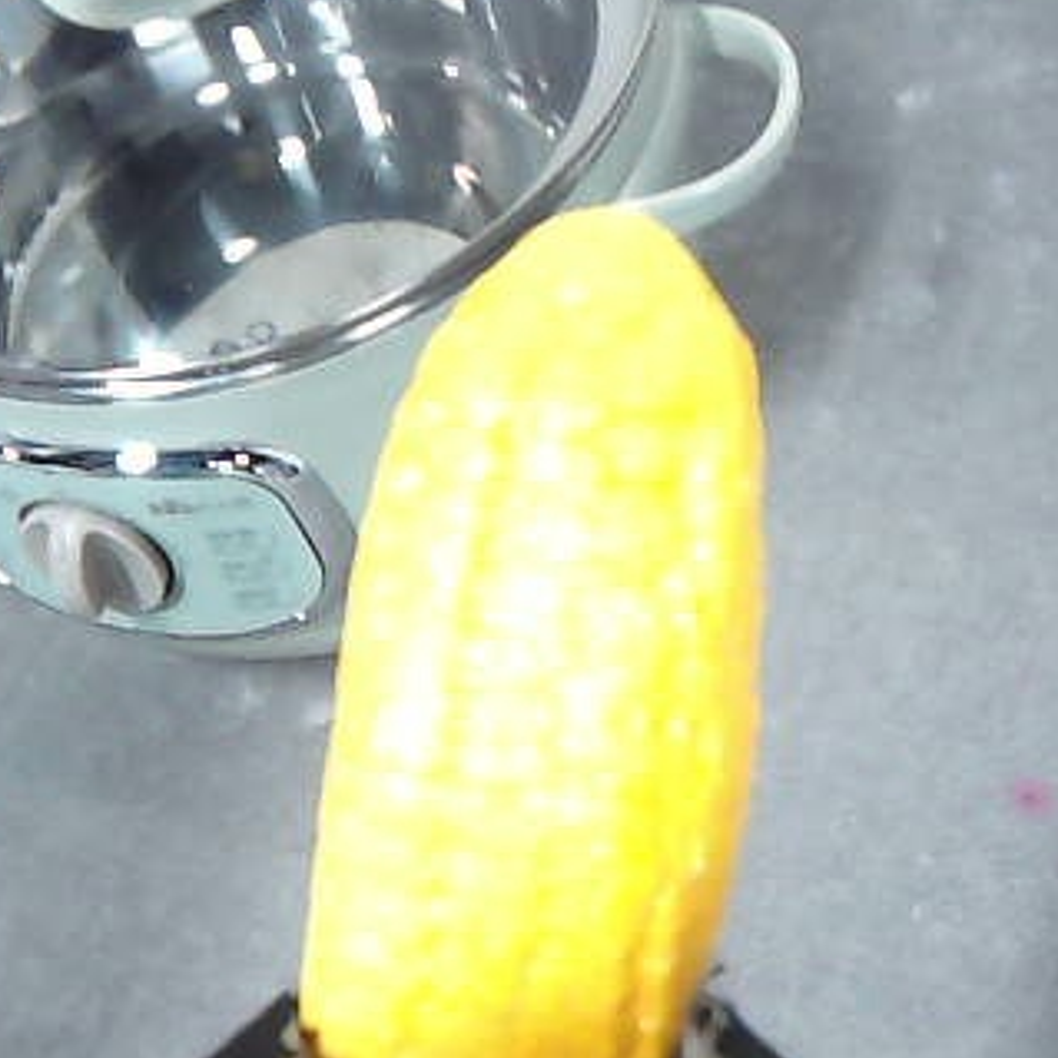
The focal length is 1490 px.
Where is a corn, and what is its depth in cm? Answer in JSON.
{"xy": [545, 678], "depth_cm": 11.1}
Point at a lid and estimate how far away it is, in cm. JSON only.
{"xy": [38, 200], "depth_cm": 47.5}
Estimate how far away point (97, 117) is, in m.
0.475
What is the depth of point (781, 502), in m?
0.456
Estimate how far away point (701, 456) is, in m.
0.114
